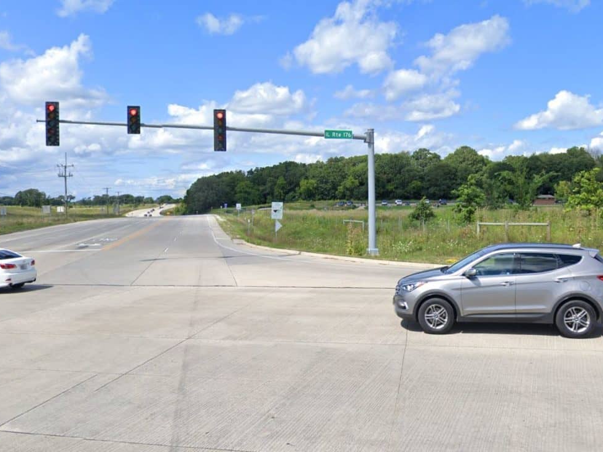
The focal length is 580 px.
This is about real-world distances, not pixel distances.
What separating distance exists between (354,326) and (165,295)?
6.76 metres

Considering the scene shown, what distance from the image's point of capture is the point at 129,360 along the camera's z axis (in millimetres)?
8423

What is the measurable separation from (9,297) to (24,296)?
0.43 metres

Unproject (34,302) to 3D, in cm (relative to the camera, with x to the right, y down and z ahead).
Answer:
(-680, 195, 1463)

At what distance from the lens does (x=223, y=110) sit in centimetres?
2439

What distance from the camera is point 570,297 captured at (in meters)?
9.38

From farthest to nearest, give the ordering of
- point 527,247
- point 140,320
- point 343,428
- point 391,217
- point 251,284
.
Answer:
point 391,217 → point 251,284 → point 140,320 → point 527,247 → point 343,428

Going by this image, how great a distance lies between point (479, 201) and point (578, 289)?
1051 inches

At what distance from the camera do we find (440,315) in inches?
389

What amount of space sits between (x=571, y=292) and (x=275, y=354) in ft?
16.0

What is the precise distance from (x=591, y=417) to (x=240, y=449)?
353cm

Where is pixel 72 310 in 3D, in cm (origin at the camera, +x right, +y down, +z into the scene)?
(-522, 193, 1313)

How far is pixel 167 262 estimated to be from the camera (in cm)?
2523

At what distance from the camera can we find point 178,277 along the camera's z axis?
1987 cm

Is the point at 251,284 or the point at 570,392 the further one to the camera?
the point at 251,284

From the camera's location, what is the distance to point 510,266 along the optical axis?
983cm

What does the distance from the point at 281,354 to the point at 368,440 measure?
3.47m

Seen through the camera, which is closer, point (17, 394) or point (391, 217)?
point (17, 394)

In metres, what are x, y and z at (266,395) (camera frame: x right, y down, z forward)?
(-0.40, 1.95, 6.62)

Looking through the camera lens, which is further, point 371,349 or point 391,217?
point 391,217

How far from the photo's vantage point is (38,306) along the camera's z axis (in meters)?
13.8

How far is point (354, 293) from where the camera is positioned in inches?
606

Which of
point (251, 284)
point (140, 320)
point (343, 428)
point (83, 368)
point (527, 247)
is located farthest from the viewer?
point (251, 284)
